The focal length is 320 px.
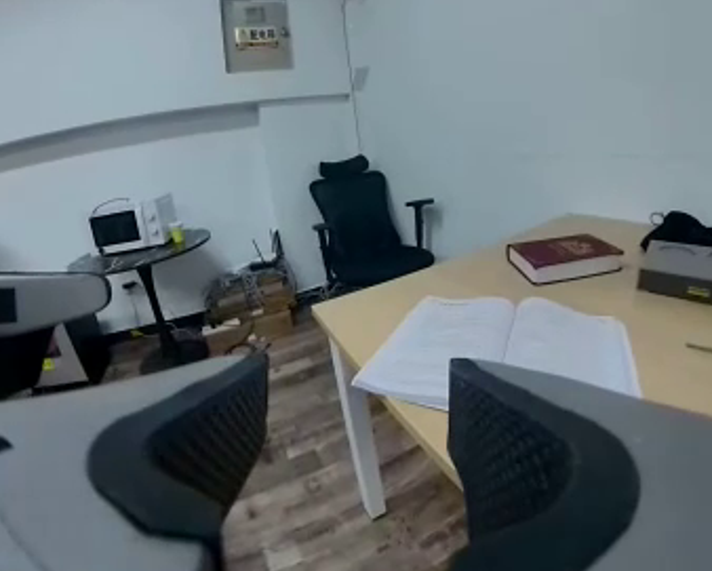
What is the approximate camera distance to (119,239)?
55.15 inches

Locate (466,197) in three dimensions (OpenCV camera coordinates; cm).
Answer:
(54.1, -41.5, 144.6)

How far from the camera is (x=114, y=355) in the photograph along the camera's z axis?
181.7 cm

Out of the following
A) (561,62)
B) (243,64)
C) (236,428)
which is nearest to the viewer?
(236,428)

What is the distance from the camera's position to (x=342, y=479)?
1.075 metres

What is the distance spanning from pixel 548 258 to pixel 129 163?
2147 millimetres

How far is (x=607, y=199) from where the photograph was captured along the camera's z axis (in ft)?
2.859

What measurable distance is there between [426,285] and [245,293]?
151.2 centimetres

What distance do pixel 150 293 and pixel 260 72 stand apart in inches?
59.00

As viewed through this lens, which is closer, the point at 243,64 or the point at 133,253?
the point at 133,253

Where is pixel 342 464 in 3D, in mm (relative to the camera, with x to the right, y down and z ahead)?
(-49, 651, 1128)

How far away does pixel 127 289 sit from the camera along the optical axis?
6.168ft

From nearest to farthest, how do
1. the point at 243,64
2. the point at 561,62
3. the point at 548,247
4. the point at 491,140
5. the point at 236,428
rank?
the point at 236,428 < the point at 548,247 < the point at 561,62 < the point at 491,140 < the point at 243,64

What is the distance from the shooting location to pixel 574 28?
69.7cm

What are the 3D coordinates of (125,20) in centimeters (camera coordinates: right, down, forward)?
(-141.6, -148.2, 120.9)

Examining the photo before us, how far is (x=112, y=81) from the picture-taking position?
1330mm

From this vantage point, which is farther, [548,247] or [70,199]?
[70,199]

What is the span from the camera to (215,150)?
1783 mm

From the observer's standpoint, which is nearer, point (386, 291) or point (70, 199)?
point (386, 291)

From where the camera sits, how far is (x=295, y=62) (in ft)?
5.685

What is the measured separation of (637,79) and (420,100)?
106.9 cm

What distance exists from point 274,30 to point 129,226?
4.998ft

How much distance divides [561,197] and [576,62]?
487 mm
